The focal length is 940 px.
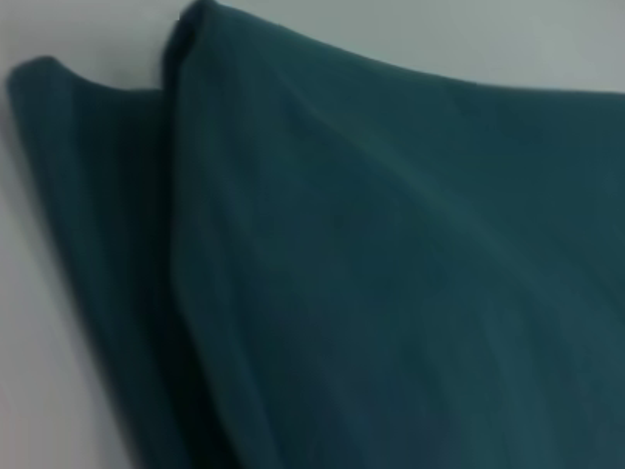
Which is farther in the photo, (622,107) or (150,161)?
(622,107)

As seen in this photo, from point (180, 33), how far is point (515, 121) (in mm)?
198

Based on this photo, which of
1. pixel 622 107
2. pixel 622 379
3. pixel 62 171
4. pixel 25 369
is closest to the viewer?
pixel 25 369

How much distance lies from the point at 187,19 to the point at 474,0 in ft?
0.853

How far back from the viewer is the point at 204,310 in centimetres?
24.4

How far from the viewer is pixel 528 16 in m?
0.519

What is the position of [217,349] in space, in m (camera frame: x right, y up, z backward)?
(-0.024, -0.029, -0.238)

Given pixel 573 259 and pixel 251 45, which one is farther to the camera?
pixel 573 259

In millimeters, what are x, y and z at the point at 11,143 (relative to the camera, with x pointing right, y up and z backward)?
(-80, 24, -248)

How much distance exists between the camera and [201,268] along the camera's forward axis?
0.824 feet

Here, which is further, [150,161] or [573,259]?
[573,259]

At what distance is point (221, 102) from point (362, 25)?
6.03 inches

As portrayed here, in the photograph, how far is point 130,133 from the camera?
0.268 m

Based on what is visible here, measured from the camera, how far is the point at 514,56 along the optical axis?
18.76 inches

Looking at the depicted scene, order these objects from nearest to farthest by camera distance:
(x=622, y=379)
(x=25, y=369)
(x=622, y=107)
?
(x=25, y=369), (x=622, y=379), (x=622, y=107)

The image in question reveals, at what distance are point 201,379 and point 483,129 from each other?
208mm

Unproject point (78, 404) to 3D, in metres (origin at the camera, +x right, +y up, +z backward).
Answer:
(-0.054, -0.039, -0.217)

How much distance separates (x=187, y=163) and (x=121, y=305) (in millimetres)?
49

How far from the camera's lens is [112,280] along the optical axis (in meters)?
0.236

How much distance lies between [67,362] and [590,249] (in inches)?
9.51

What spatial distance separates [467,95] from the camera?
0.405 m

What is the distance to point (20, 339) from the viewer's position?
217 millimetres

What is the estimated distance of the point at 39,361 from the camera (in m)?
0.216
